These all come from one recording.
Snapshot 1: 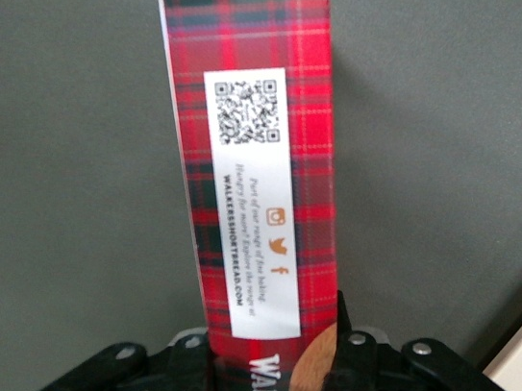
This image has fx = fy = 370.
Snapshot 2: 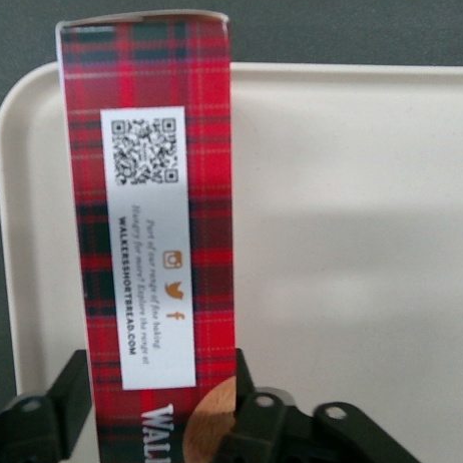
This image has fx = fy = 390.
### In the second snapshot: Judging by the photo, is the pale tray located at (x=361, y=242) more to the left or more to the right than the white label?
right

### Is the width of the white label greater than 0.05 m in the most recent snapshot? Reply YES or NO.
NO

